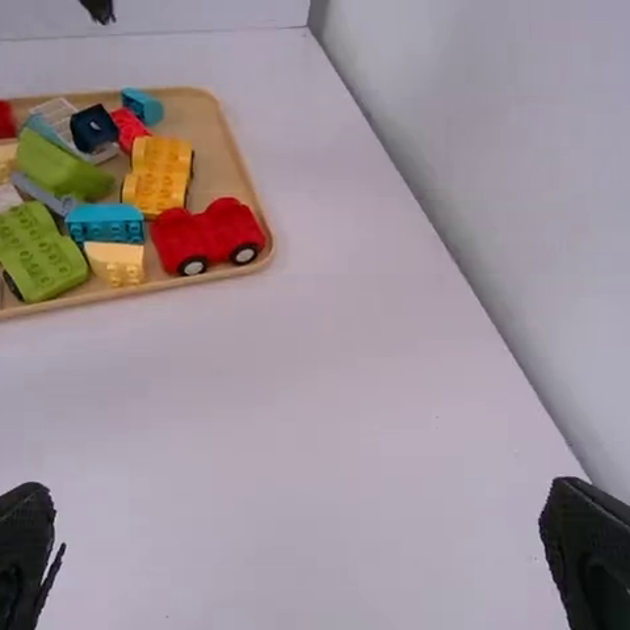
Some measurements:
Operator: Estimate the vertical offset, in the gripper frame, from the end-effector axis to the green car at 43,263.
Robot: Move the gripper 2.6in down.
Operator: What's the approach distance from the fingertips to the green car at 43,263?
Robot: Approx. 12.8in.
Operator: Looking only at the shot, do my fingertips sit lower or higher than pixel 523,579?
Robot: In the shot, the fingertips appear higher than pixel 523,579.
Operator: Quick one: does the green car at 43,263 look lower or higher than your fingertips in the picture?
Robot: In the picture, the green car at 43,263 appears higher than the fingertips.
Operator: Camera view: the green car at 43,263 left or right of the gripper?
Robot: Left, as far as I can tell.
